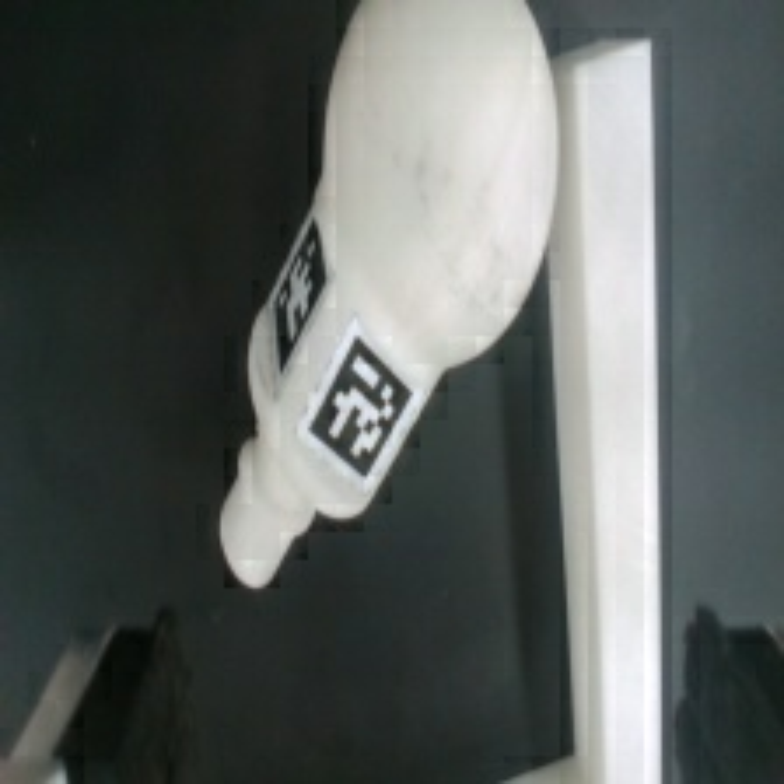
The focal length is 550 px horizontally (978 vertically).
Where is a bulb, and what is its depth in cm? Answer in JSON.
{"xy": [421, 243], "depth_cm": 12.3}
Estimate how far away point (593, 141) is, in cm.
15.4
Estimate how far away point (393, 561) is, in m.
0.201
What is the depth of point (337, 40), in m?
0.169
